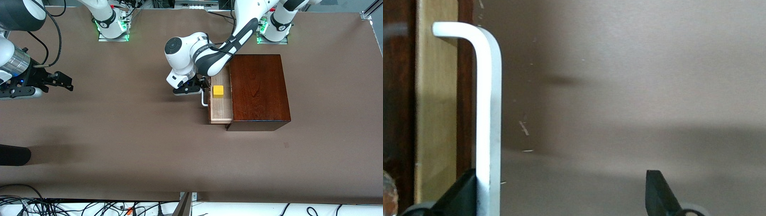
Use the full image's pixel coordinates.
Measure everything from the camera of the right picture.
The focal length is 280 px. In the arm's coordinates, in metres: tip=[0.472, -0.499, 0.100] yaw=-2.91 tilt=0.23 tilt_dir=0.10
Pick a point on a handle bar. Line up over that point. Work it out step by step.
Handle bar: pixel (489, 112)
Going straight down, the gripper lands at: (597, 128)
Gap right in the picture ≈ -0.028 m
Gap up in the picture ≈ 0.045 m
Picture right, in the arm's axes = (cos(yaw), sin(yaw)) = (cos(-2.91), sin(-2.91)) = (-0.973, -0.230)
Picture up, in the arm's axes = (-sin(yaw), cos(yaw)) = (0.230, -0.973)
Move = gap right * picture right + gap up * picture up = -0.028 * (-0.973, -0.230) + 0.045 * (0.230, -0.973) = (0.038, -0.037) m
New position = tip + move = (0.472, -0.499) + (0.038, -0.037) = (0.510, -0.536) m
Length of the move = sqrt(0.038^2 + (-0.037)^2) = 0.053 m
Lined up already (within 0.02 m)? 0.053 >= 0.02, so no
